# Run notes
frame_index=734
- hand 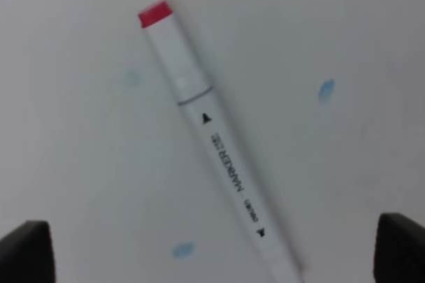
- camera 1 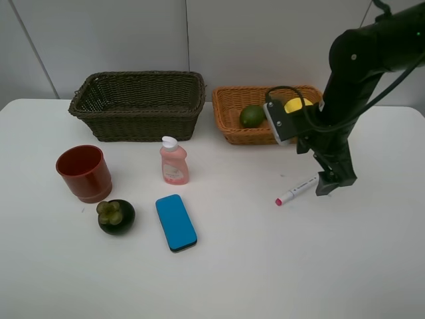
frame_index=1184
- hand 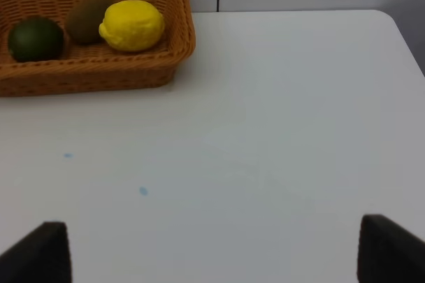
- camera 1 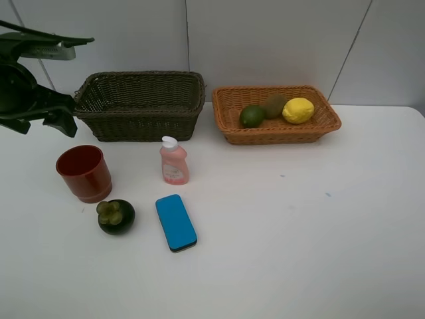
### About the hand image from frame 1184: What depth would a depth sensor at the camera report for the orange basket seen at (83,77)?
Depth: 50.9 cm.

